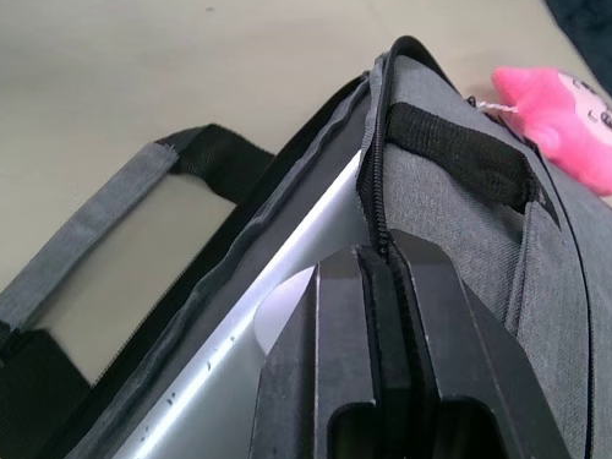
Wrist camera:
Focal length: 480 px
Along the viewing direction, how far away is the surface at (156, 197)?
A) 144mm B) 236mm C) 53mm D) 87mm
Answer: B
please estimate depth for the surface at (512, 294)
A) 123mm B) 58mm
Answer: A
Work out how far the surface at (130, 269) is from the camera's viewpoint.
A) 100mm B) 217mm
Answer: B
Is the surface at (486, 373) nearer to the camera than the surface at (11, 392), or the other way round?
A) the surface at (11, 392) B) the surface at (486, 373)
Answer: B
At what distance from the camera does the surface at (429, 123) appear?
A) 211mm B) 142mm
Answer: B
What's the distance from my viewpoint to the surface at (348, 329)?
A) 66mm B) 112mm
Answer: A
